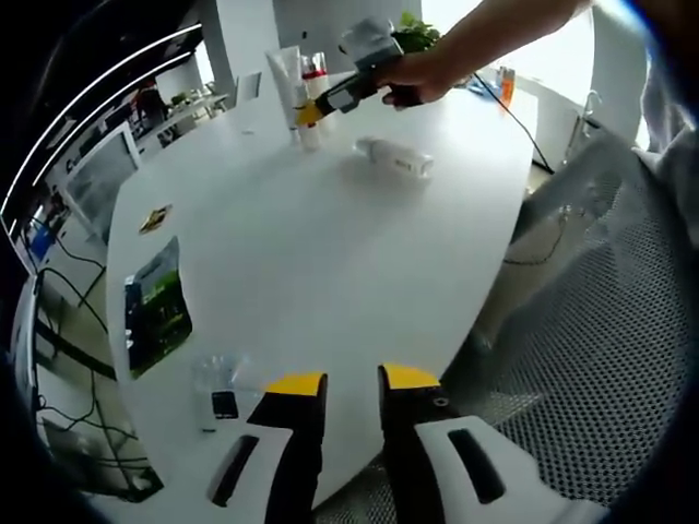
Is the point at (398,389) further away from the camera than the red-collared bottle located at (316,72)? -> No.
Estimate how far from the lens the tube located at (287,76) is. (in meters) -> 0.268
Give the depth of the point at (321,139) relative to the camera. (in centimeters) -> 37.5
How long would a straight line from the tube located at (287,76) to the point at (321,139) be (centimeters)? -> 13.6
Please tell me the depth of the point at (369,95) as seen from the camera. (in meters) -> 0.254
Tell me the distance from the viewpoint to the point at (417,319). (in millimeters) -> 167
